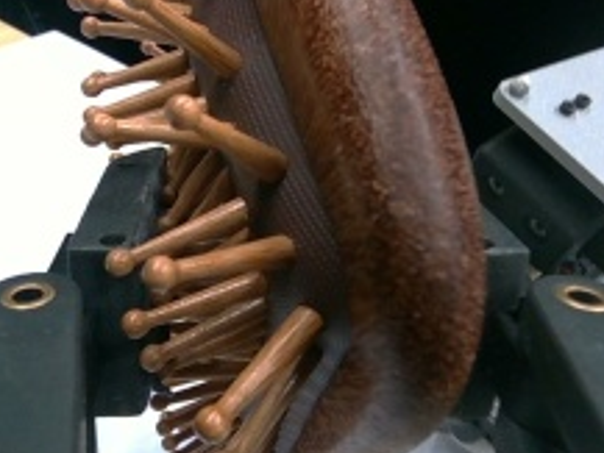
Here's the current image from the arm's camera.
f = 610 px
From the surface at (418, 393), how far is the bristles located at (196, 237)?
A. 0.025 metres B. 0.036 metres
B

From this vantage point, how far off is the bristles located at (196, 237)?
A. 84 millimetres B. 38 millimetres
A

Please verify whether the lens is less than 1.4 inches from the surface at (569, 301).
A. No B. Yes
A

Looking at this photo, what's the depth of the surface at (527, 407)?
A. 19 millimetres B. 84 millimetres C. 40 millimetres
B

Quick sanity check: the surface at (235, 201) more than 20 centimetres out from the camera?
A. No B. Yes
A

